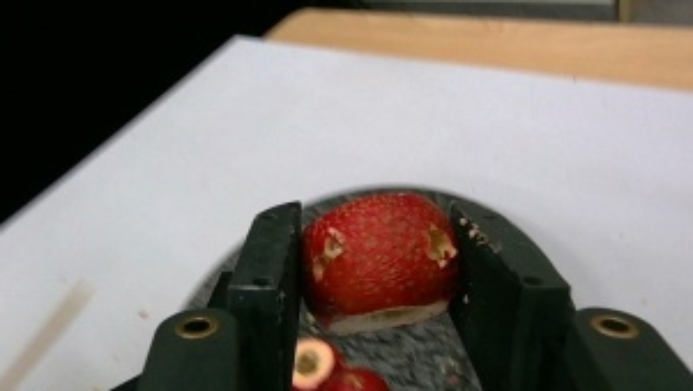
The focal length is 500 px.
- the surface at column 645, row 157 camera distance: 27.6cm
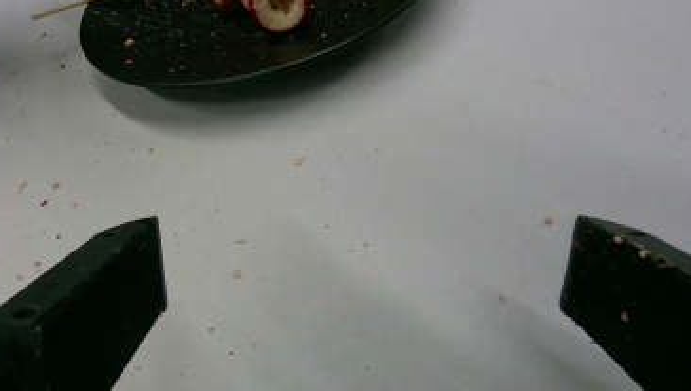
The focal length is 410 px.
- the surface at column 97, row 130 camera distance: 19.8cm
